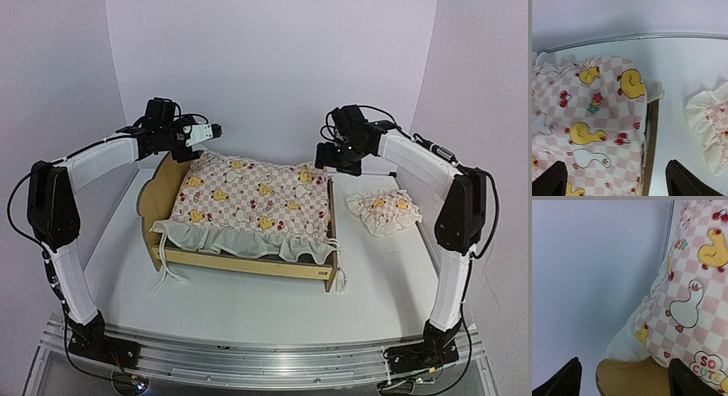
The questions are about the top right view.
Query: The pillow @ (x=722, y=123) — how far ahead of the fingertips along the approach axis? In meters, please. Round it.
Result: Estimated 0.11 m.
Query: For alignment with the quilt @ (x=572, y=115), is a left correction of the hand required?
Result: yes
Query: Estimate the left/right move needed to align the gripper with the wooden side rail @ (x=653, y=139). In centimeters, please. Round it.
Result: Roughly 5 cm right.
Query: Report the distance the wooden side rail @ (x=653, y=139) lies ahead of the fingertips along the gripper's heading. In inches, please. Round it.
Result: Close to 3 in.
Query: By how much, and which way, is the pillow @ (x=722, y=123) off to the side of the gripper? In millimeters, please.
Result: 211 mm right.
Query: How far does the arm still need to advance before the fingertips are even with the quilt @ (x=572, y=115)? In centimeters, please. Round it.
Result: Roughly 9 cm.
